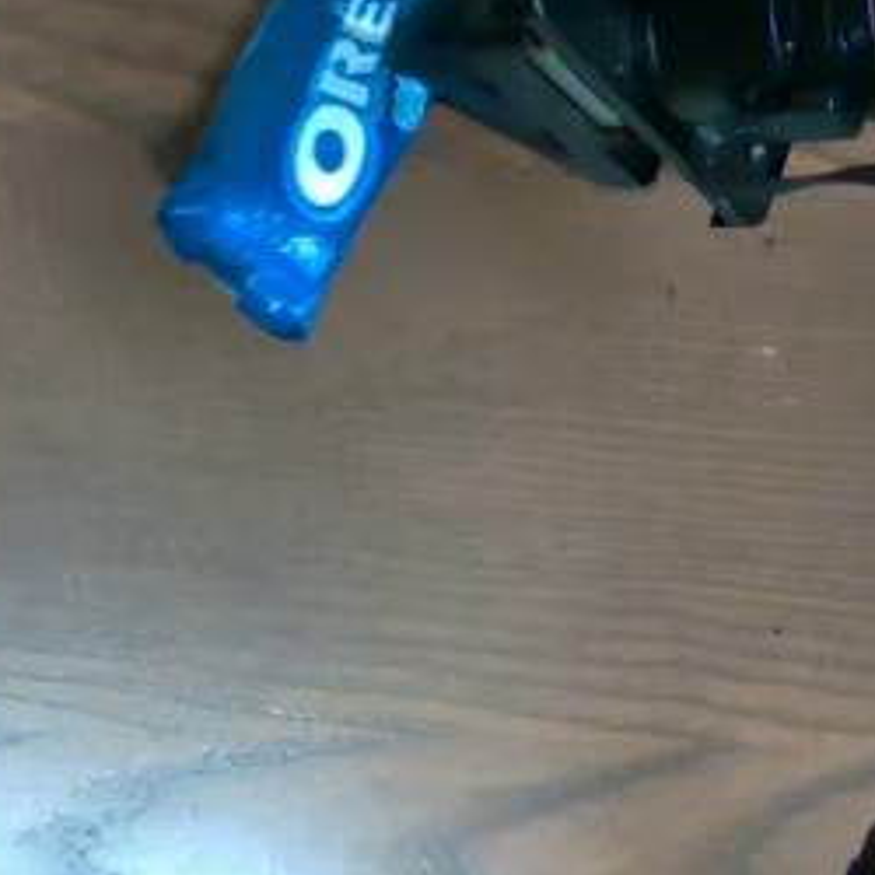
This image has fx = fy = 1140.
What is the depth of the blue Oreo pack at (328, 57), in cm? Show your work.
True size: about 5.3 cm
Opposite edges: (265, 23), (425, 109)
Apparent size = sqrt((425 - 265)^2 + (109 - 23)^2) = 182 px
Depth = focal length * true size / apparent size = 1140 * 5.3 / 182 = 33.2 cm
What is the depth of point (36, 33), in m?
0.342
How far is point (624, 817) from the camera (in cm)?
36.7
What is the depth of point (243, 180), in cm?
31.0
